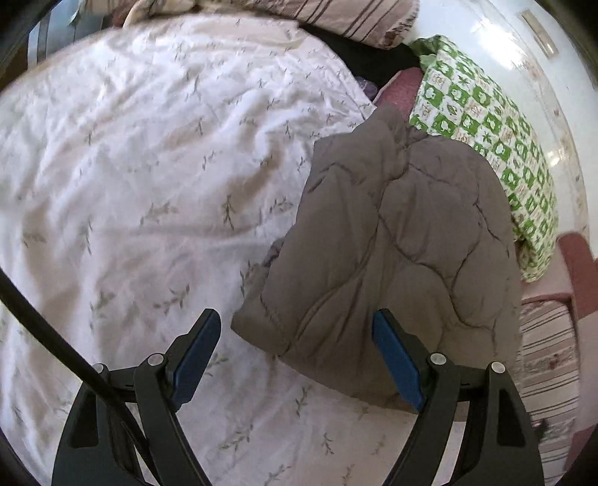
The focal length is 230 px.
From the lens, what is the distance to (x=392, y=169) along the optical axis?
161 mm

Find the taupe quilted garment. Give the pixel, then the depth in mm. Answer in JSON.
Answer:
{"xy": [404, 239], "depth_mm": 146}

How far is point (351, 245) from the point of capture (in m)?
0.127

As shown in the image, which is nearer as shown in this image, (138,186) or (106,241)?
(106,241)

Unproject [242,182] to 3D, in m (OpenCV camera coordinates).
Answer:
(-0.045, -0.054, 0.177)

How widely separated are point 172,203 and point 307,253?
100mm

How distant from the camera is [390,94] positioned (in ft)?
1.257

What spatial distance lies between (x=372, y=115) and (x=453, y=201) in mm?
111

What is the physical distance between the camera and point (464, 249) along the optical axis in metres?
0.145

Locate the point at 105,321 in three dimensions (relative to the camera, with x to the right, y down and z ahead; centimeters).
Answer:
(-10.8, 4.1, 9.1)

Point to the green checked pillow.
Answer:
(497, 150)

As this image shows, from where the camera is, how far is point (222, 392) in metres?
0.121

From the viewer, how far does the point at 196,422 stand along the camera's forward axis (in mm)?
101

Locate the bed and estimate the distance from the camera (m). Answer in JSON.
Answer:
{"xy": [131, 168], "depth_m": 0.131}

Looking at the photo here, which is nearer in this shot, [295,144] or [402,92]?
[295,144]

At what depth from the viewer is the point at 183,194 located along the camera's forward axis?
0.147 meters

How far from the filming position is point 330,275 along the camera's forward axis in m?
0.120

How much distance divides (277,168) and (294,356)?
166mm

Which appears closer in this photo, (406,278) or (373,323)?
(373,323)

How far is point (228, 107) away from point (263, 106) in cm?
4.8
